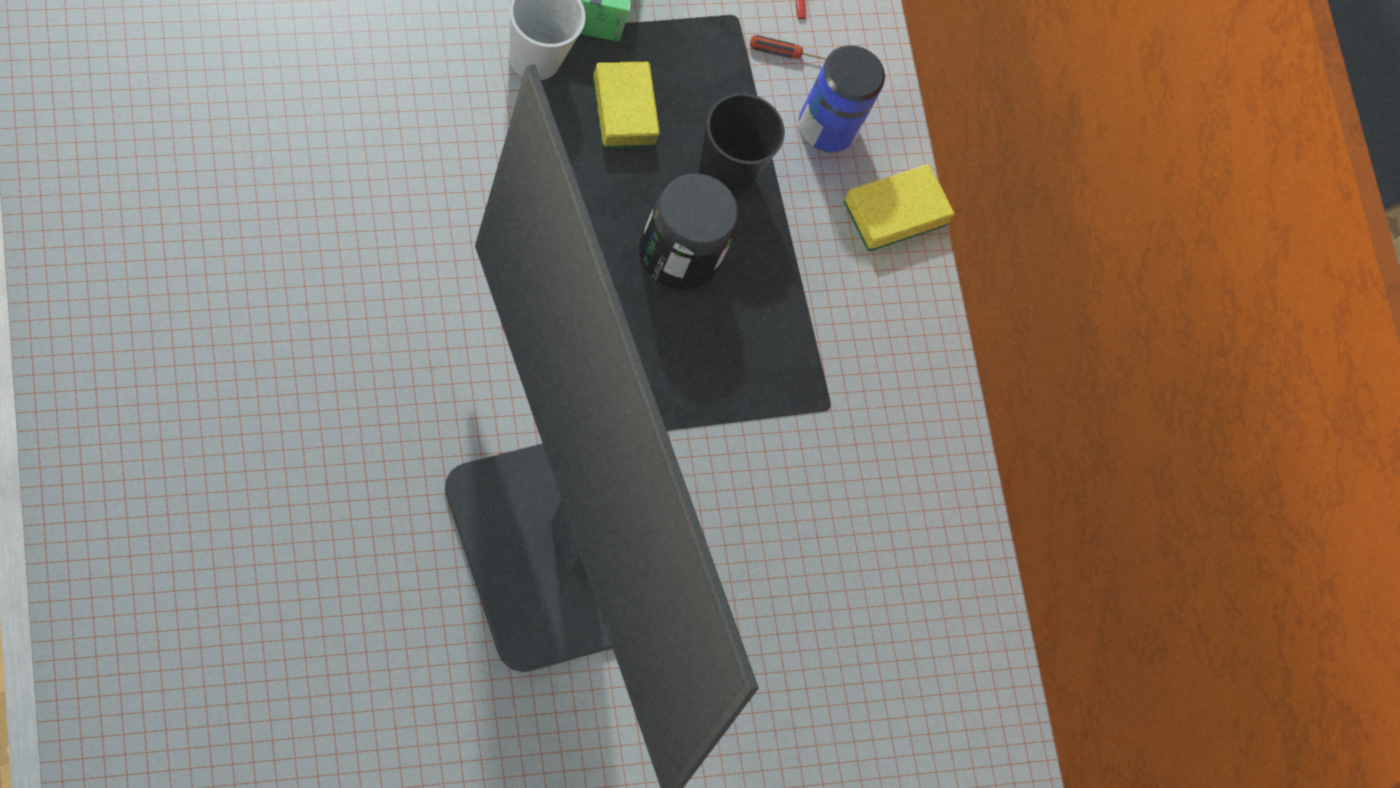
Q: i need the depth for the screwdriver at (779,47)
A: About 2.95 metres.
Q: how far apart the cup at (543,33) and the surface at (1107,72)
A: About 0.62 metres.
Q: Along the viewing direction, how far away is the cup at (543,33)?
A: About 2.90 metres.
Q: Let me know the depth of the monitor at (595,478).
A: About 2.46 metres.
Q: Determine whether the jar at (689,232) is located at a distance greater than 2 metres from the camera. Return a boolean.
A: True
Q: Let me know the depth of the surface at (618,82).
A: About 2.88 metres.
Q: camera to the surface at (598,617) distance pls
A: About 2.67 metres.
